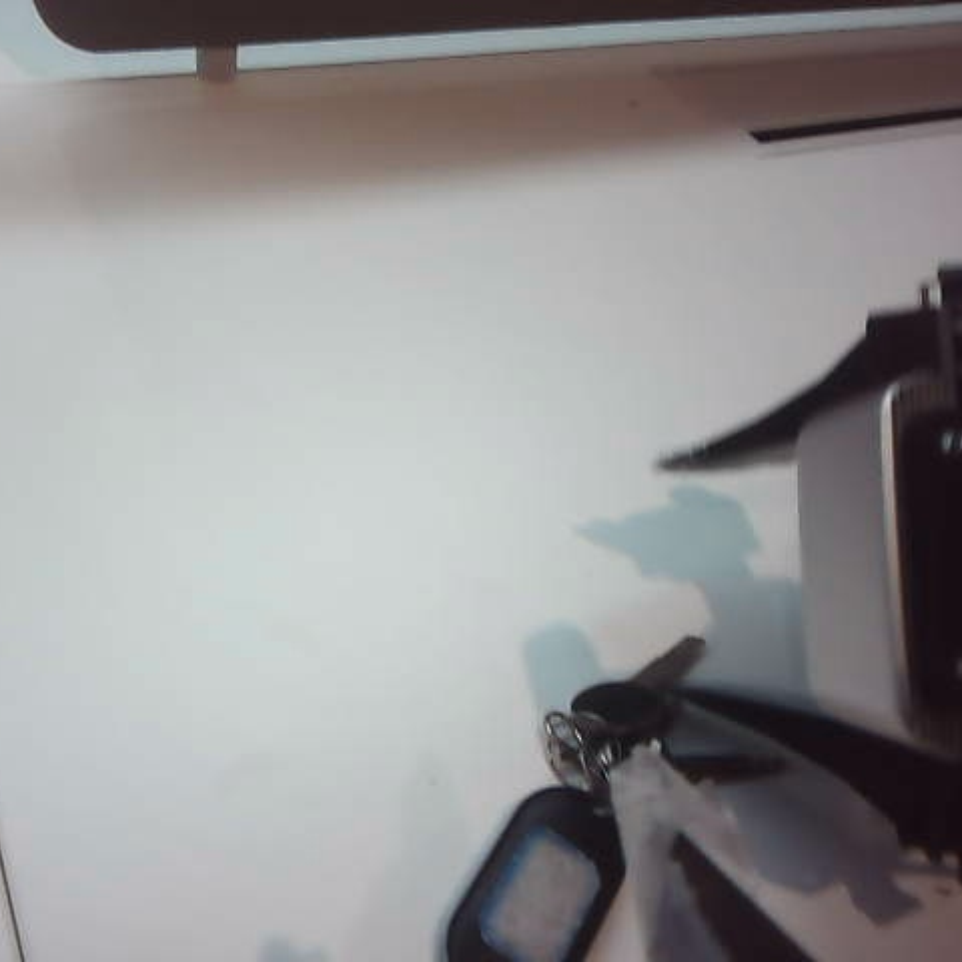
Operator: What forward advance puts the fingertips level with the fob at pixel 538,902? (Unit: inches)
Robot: 3.8 in
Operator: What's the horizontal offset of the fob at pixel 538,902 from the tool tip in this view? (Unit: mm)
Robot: 54 mm to the right
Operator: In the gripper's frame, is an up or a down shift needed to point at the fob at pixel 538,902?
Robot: down
